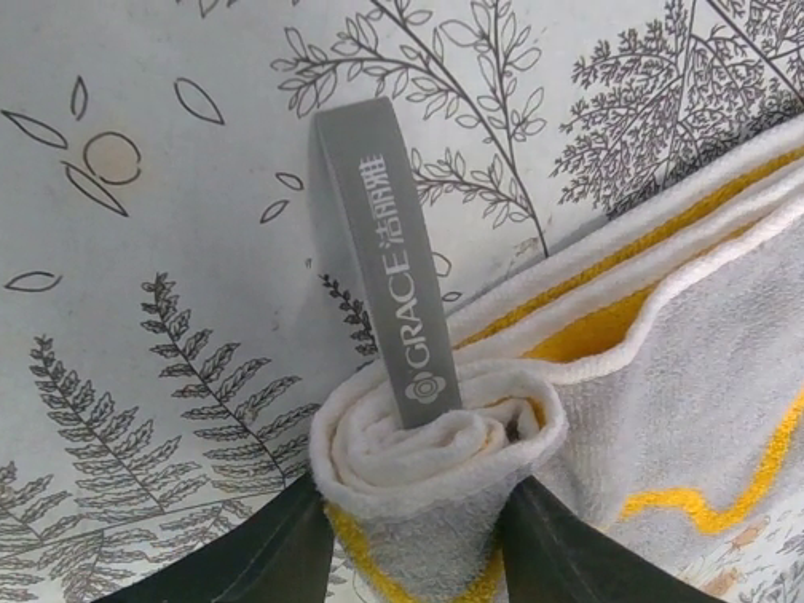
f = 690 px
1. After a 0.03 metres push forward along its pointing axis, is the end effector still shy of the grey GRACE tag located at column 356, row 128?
no
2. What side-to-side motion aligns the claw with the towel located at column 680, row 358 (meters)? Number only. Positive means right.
0.061
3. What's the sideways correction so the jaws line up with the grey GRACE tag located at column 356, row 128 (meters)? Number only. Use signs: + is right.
-0.008
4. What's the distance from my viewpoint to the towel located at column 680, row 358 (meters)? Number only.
0.159
